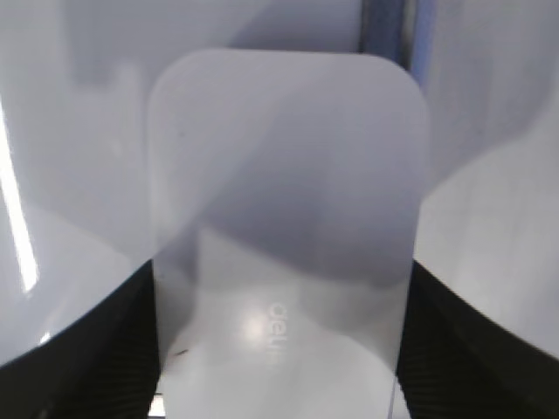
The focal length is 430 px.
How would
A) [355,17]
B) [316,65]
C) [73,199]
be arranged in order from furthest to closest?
[73,199]
[355,17]
[316,65]

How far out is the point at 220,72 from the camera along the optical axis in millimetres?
93

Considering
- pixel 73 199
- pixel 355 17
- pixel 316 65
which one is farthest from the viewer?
pixel 73 199

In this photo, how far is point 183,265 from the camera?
102mm

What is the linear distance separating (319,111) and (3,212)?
10.9cm

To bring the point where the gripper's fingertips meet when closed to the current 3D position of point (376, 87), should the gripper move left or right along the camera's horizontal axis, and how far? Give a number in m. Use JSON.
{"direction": "right", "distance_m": 0.022}

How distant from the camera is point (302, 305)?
0.341 ft

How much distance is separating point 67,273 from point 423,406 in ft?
0.382

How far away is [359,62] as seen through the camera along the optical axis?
92mm

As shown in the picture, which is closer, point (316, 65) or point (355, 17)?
point (316, 65)

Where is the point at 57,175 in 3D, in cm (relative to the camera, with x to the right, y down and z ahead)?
(-6.9, -0.5, 13.3)

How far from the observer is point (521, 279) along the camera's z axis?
15.1 centimetres

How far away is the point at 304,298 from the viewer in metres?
0.103

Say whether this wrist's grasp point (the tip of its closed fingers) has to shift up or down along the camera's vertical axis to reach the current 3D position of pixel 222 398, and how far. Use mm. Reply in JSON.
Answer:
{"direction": "down", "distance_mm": 29}

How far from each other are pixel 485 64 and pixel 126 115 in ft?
0.343

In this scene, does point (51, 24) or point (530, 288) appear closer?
point (51, 24)

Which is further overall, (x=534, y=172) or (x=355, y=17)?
(x=534, y=172)

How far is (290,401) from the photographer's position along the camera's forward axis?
0.375ft

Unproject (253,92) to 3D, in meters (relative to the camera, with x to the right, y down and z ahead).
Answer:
(-0.006, -0.022, 0.093)

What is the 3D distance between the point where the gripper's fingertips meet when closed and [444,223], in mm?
62

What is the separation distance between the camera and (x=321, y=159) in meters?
0.095

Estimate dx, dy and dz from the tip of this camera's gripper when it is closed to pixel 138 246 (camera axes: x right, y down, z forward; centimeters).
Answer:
(-4.6, -0.8, 2.0)

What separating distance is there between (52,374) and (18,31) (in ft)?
0.311

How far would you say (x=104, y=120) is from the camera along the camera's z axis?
0.126 m

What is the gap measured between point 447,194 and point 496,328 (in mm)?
64

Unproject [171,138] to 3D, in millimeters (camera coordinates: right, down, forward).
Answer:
(-24, -12, 94)
